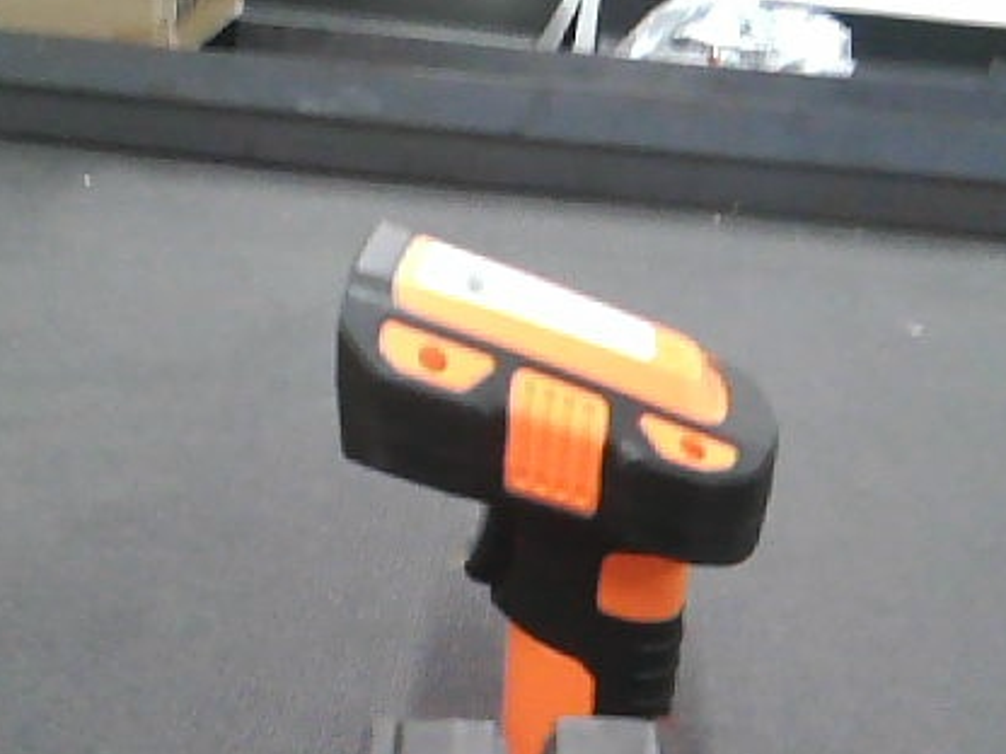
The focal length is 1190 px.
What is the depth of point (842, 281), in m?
0.760
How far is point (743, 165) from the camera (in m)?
0.841
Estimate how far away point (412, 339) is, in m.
0.245
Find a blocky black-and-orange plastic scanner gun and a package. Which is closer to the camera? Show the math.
Blocky black-and-orange plastic scanner gun: at (617, 455), depth ≈ 24.7 cm
Package: at (743, 32), depth ≈ 152.2 cm
Compare the depths: 24.7 < 152.2
Closer: blocky black-and-orange plastic scanner gun
